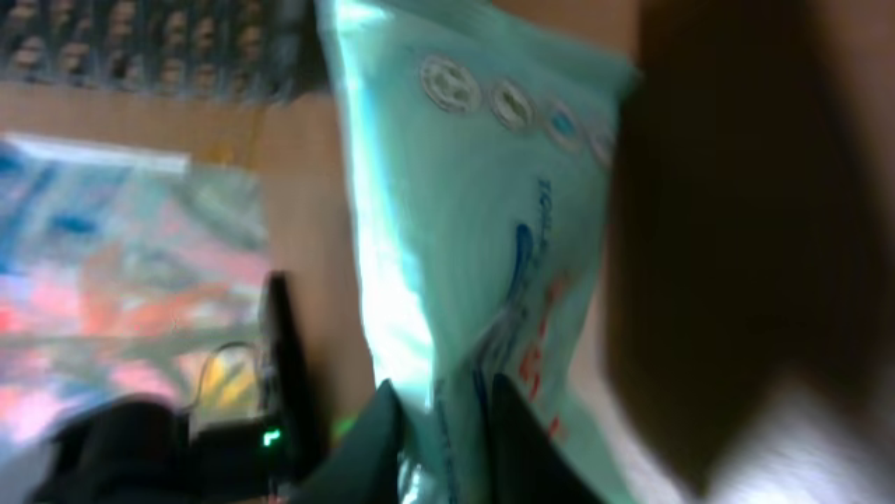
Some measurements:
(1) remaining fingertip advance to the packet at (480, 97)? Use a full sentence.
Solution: The axial distance from the jaws to the packet at (480, 97) is 3.2 centimetres.
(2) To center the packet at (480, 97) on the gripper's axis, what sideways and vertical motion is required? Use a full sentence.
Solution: Aligning the claw with the packet at (480, 97) in gripper coordinates takes 0.8 centimetres to the right and 6.0 centimetres up.
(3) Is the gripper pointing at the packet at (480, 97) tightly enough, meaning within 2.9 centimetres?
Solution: No
